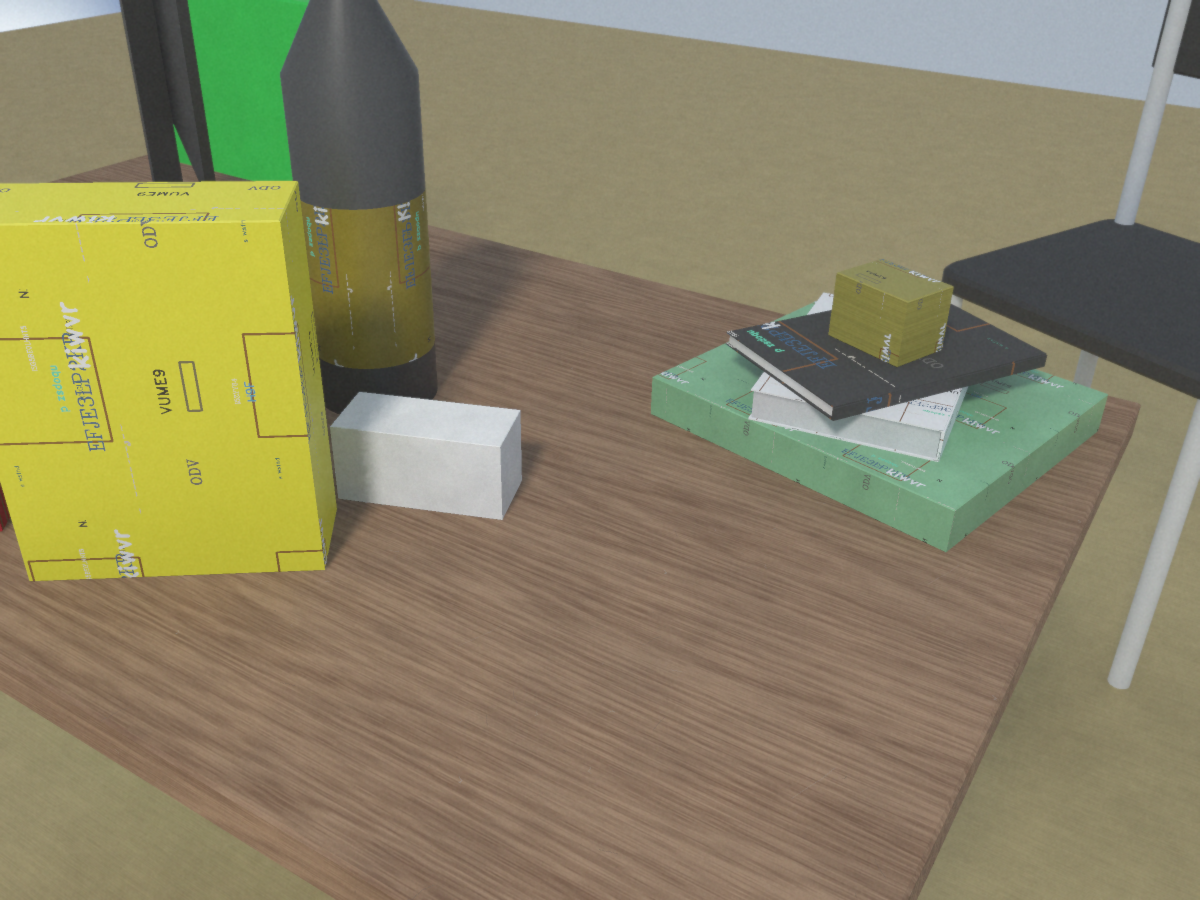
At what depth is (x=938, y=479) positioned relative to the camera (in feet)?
2.30

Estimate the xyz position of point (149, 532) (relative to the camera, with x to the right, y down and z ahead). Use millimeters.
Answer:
(-252, 46, 637)

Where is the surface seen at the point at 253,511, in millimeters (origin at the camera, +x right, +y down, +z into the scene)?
(-194, 34, 637)

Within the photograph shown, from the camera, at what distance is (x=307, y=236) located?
763 mm

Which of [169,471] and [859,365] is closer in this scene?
[169,471]

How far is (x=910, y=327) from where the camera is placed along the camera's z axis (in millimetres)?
750

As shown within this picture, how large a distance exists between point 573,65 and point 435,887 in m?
4.63

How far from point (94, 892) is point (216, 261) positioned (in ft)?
3.06

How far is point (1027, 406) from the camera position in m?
0.79

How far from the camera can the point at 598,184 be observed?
336.5 centimetres

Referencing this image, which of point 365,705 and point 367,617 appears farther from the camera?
point 367,617

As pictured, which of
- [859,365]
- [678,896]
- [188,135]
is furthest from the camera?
[188,135]

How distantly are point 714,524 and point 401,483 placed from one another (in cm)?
19.7

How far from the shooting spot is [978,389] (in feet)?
2.65

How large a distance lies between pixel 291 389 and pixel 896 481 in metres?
0.36

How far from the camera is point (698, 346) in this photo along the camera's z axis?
93.3 cm

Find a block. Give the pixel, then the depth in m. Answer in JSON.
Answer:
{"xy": [428, 454], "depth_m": 0.696}

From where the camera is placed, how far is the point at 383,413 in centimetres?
71.5
